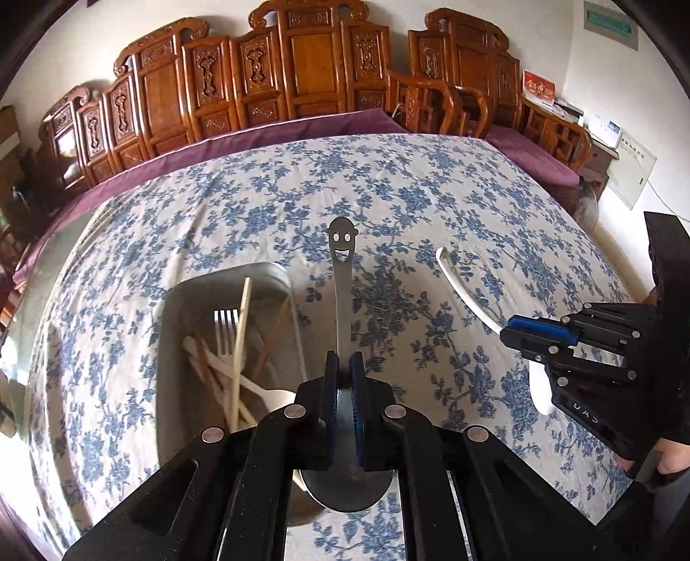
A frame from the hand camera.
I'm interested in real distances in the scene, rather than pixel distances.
The distance from point <313, 243> to point <209, 421> is 231 millimeters.
The distance from point <126, 196> to point <374, 224> is 589 millimeters.
The distance from point <536, 370> to point <330, 405> is 160 millimeters.
